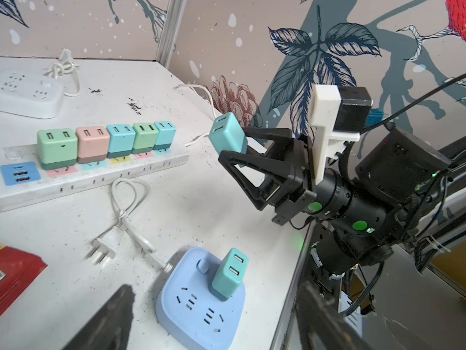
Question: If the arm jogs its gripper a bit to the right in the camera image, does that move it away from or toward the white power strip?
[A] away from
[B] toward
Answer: A

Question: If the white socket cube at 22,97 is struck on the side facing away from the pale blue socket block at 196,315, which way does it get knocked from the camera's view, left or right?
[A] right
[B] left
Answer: A

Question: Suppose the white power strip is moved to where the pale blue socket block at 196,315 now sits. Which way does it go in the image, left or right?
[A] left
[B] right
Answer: B

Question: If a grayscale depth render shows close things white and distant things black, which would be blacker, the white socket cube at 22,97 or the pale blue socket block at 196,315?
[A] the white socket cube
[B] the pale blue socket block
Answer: A

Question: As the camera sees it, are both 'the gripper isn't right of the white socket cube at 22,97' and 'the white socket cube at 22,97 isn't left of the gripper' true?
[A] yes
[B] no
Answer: B

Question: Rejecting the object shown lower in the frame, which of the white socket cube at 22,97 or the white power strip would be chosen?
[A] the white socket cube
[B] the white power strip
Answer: A

